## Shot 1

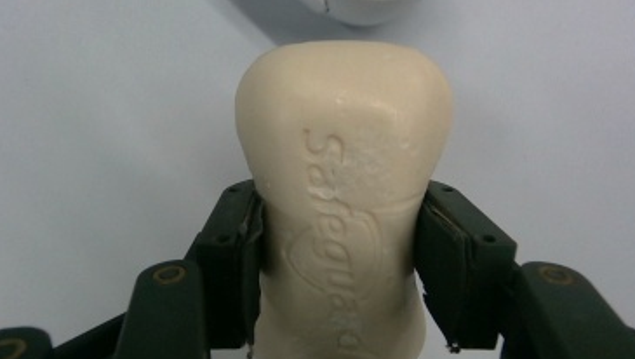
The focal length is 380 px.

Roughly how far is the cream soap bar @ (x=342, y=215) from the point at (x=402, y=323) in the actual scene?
About 3.2 centimetres apart.
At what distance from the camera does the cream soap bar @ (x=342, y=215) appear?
The cream soap bar @ (x=342, y=215) sits about 7.8 centimetres away.
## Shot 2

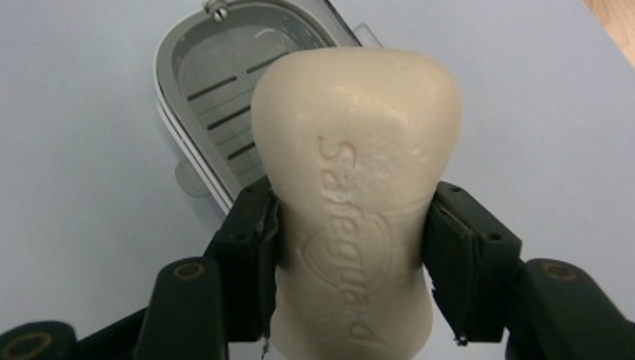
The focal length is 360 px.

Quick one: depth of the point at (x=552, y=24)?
That's 23.6 centimetres.
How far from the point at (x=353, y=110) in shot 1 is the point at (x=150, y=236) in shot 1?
Roughly 15.1 centimetres in a straight line.
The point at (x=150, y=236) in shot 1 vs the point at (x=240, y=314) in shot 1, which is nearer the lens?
Closer: the point at (x=240, y=314) in shot 1
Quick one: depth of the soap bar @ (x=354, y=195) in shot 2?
7.8 centimetres.
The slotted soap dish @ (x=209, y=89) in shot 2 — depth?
Somewhere near 16.3 centimetres.
